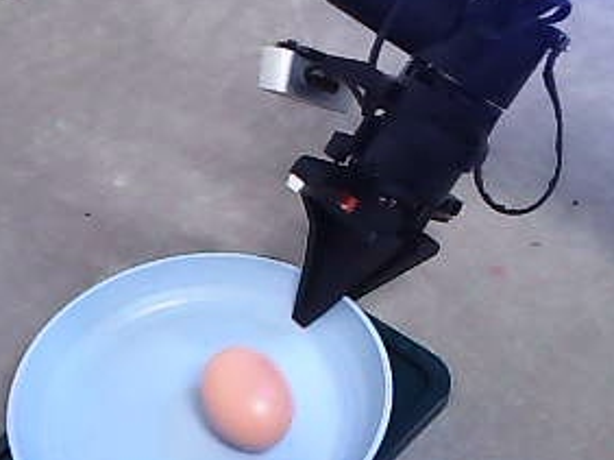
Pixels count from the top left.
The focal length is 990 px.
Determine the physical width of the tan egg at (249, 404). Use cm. approx. 4.9 cm
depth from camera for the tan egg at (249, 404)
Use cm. approx. 52.7 cm
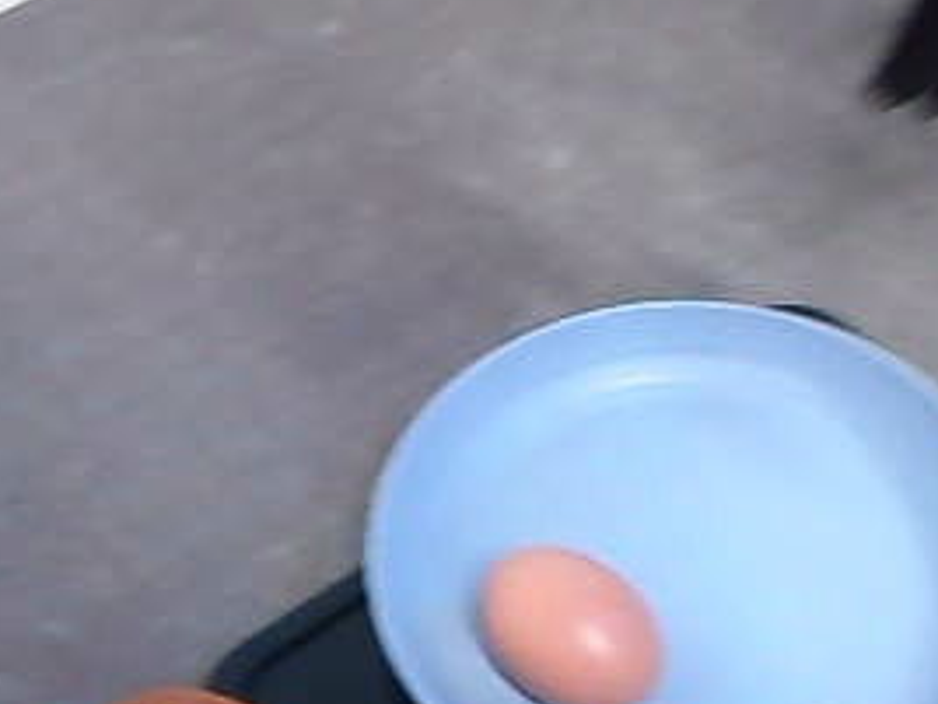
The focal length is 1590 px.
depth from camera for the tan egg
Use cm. approx. 47.6 cm
